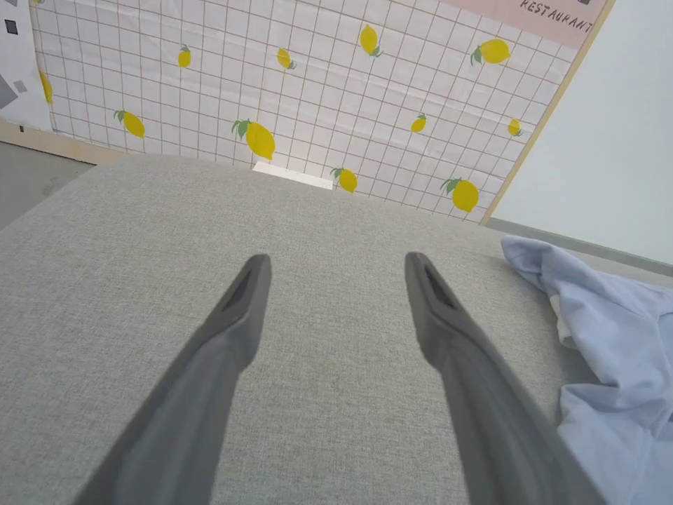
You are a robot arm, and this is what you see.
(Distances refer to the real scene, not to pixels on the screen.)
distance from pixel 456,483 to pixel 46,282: 28.1 cm
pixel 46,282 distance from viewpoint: 22.3 cm
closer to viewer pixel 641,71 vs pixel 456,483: pixel 456,483
